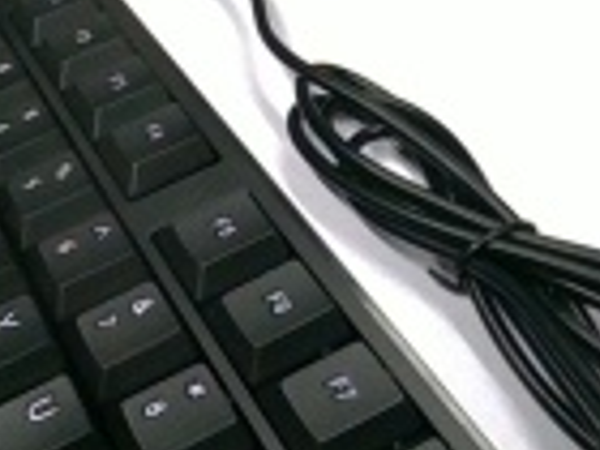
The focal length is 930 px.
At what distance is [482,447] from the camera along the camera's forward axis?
0.417ft

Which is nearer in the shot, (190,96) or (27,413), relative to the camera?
(27,413)

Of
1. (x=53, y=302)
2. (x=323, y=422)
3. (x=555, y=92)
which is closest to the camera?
(x=323, y=422)

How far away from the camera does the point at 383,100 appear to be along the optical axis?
0.203m

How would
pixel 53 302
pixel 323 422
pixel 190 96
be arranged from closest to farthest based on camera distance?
pixel 323 422, pixel 53 302, pixel 190 96

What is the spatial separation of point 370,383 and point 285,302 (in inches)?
0.78

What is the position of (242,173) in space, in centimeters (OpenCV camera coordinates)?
(-1.1, -0.9, 17.0)

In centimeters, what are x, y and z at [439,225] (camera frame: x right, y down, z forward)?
(2.4, 0.0, 16.9)

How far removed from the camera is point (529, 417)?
0.155 metres

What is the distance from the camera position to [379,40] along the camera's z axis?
225 millimetres

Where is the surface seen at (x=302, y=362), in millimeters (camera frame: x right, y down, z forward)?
(0, 21, 141)

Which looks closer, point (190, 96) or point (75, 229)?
point (75, 229)

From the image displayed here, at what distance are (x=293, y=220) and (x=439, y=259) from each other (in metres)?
0.031

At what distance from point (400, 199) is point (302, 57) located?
0.061m

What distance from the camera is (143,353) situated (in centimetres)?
14.1

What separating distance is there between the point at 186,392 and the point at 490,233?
61 millimetres

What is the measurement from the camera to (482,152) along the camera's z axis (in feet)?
0.647

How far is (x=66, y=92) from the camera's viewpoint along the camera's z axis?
0.616 ft

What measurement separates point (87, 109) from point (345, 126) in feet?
0.177

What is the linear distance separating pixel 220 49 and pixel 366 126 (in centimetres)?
4.9

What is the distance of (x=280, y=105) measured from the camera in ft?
0.695

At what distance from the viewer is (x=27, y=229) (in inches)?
6.38

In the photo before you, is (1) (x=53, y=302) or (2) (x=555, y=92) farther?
(2) (x=555, y=92)
